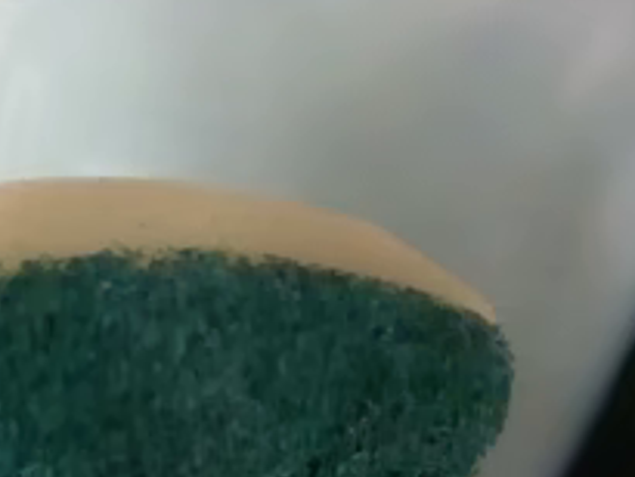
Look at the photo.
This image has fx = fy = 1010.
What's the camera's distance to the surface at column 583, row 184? Approximately 18.3 cm.
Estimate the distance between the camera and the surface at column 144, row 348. Somewhere near 7.1 cm.
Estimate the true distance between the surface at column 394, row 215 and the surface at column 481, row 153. That's roughly 1.8 cm.
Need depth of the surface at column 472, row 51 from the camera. 17.4 cm or so.
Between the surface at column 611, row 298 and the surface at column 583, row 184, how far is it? 2.1 cm or so.
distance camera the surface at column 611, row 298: Close to 18.7 cm.
